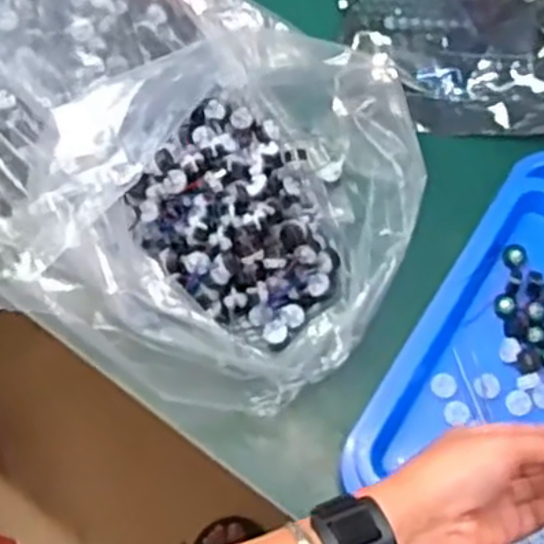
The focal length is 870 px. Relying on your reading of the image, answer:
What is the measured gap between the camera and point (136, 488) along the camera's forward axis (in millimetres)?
1441

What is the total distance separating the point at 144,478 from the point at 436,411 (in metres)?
0.802

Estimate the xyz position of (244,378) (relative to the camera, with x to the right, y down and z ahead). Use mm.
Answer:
(-23, 89, 750)

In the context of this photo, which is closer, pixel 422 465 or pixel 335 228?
pixel 422 465

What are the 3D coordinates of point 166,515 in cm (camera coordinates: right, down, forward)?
(-16.7, 38.5, 143.9)

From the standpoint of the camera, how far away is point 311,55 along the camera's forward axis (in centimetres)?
79.8

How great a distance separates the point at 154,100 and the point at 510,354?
0.374 meters

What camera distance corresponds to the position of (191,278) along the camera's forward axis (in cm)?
75.9

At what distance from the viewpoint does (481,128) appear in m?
0.858

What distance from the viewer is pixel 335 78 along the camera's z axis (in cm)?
85.8

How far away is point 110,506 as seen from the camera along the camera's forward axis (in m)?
1.443

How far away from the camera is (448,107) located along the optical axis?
870 mm

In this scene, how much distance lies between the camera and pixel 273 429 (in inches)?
29.18

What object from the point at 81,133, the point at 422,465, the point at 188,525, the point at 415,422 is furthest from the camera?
the point at 188,525

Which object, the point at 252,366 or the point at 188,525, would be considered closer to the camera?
the point at 252,366

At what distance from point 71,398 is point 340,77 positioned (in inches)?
32.06

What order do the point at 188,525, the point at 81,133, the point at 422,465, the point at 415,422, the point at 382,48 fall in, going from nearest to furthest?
the point at 422,465 < the point at 81,133 < the point at 415,422 < the point at 382,48 < the point at 188,525

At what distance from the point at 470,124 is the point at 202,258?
31.4 centimetres

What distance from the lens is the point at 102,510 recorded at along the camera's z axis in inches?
56.97

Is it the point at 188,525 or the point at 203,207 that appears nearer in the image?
the point at 203,207

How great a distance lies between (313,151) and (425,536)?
1.468ft

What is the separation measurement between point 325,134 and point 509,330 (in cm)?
25.7

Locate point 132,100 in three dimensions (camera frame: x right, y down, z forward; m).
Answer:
(-0.109, -0.134, 0.673)
